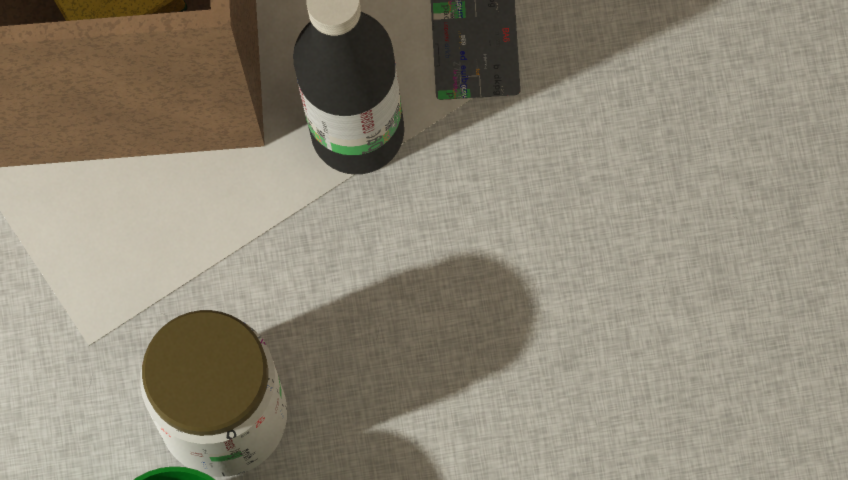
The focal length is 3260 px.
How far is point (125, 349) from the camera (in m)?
2.038
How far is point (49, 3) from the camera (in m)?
2.102
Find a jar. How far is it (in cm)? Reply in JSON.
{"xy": [213, 393], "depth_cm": 190.8}
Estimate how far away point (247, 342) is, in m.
1.916
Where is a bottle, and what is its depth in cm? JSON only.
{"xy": [349, 87], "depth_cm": 191.9}
